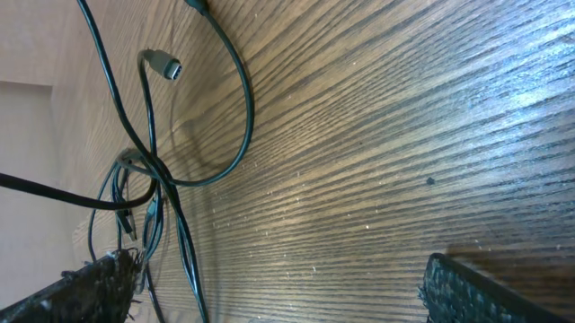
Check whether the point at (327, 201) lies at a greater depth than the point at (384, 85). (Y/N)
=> Y
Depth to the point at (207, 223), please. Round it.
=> 23 cm
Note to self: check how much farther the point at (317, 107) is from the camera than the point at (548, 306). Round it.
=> 6 cm
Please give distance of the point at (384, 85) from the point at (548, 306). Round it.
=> 9 cm
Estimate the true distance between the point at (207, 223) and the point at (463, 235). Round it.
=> 18 cm
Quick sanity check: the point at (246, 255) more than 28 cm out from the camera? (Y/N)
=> N
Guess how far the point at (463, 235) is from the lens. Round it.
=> 10 cm
